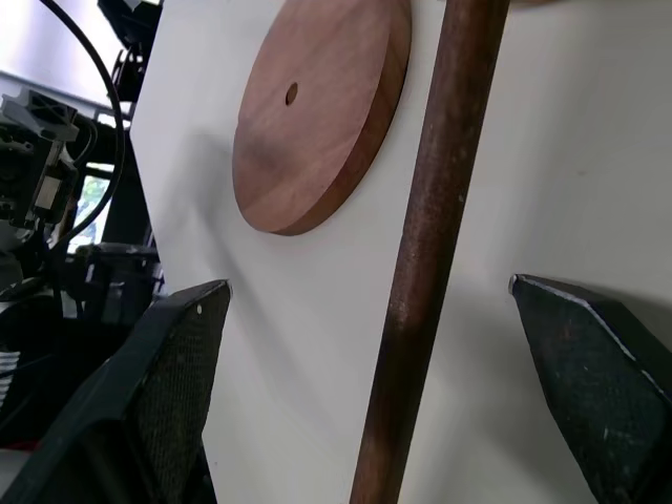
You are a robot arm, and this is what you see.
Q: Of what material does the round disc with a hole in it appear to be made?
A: Wood
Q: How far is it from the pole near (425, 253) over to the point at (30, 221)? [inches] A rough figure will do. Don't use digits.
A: Nine inches
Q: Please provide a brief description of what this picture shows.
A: A close view from a gripper shows its dark jaws on either side of a brown object above a pale surface, with cluttered equipment in the background.
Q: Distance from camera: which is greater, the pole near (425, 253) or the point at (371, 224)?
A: The point at (371, 224)
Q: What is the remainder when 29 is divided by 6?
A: Five
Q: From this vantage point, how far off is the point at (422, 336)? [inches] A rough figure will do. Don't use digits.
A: Three inches
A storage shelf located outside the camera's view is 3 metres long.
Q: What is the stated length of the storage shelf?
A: The storage shelf is 3 metres long.
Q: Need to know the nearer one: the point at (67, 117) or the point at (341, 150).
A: The point at (341, 150)
